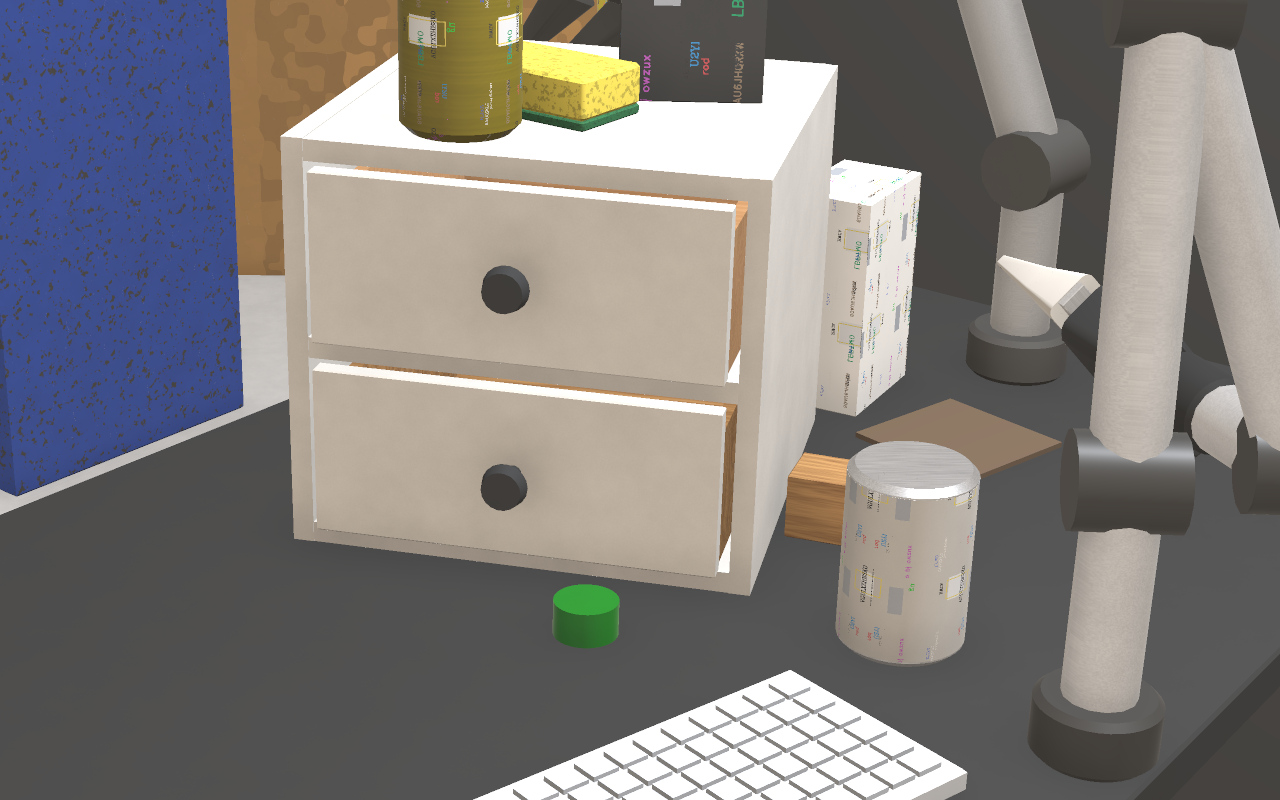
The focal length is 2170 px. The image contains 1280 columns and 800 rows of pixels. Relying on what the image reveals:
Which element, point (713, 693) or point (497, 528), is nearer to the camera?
point (713, 693)

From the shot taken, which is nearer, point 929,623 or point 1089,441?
point 1089,441

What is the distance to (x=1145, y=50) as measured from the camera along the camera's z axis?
1.014 m

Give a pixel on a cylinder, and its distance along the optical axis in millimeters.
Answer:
(585,616), 1223 millimeters

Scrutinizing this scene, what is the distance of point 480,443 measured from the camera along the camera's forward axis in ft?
4.214

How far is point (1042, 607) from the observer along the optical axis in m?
1.294

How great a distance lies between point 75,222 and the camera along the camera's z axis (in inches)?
132.99

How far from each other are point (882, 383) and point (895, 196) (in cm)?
14.4

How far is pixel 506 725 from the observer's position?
115.1 centimetres

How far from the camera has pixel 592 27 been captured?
6.074 ft

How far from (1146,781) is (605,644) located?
30.9 centimetres

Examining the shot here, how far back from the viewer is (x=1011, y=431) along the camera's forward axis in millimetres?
1533

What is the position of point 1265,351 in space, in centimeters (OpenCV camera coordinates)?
(31.2, -2.4, 108.5)

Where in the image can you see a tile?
[965, 435]

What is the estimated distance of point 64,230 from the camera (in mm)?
3364

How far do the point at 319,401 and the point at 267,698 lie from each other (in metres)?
0.205

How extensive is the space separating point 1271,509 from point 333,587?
538mm

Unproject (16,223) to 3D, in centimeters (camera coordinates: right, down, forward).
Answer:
(-94.3, -26.7, 328.6)
